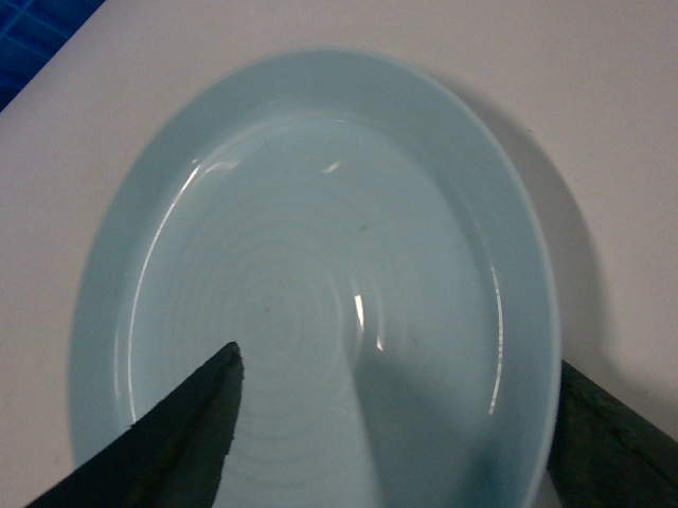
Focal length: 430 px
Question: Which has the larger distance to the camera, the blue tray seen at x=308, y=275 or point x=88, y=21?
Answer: Point x=88, y=21

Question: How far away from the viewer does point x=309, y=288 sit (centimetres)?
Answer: Roughly 13.8 cm

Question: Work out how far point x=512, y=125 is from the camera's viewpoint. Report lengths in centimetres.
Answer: Roughly 11.6 cm

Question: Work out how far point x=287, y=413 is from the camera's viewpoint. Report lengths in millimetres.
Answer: Roughly 134 mm

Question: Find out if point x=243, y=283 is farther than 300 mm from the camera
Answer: No

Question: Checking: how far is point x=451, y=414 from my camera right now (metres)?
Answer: Roughly 0.108 m

